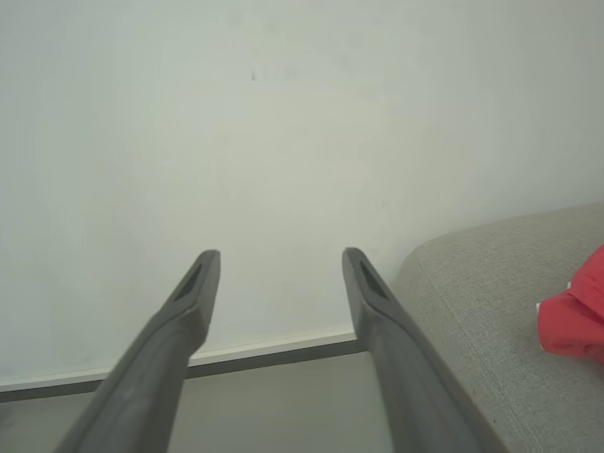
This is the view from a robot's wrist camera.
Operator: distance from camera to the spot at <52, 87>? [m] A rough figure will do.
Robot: 0.45
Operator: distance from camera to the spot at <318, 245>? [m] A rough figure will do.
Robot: 0.55
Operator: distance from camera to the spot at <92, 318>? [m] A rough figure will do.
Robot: 0.61
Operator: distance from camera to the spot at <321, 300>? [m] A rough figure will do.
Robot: 0.60
